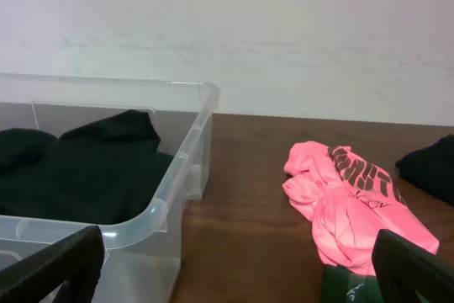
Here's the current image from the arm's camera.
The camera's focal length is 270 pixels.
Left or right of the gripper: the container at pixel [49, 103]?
Left
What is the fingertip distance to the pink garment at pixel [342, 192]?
Roughly 10.4 in
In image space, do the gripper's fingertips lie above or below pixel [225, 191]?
Below
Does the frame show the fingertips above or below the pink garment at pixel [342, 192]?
Below
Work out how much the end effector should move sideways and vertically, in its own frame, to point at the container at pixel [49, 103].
Left: 11.1 in, down: 1.3 in
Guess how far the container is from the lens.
Roughly 15.7 in
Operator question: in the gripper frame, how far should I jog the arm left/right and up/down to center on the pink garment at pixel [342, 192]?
Right: 4.9 in, down: 4.3 in
